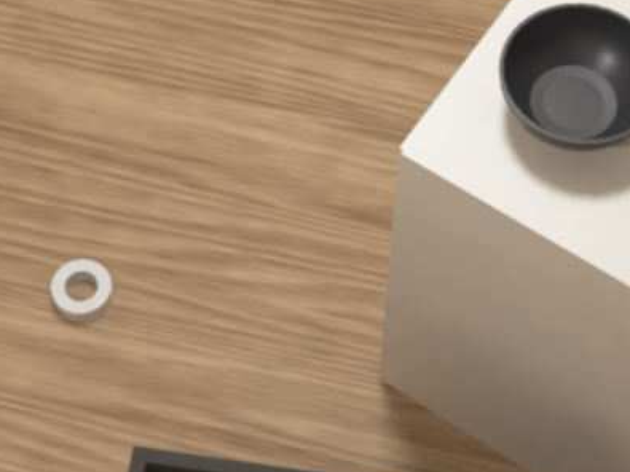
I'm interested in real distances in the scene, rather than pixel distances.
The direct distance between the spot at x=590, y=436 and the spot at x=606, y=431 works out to 0.03 m.
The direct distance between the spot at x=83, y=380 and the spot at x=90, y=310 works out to 0.07 m.
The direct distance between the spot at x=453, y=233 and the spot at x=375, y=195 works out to 0.41 m.
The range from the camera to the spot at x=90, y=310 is 1.47 m.
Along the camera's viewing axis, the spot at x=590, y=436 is 1.28 m out.
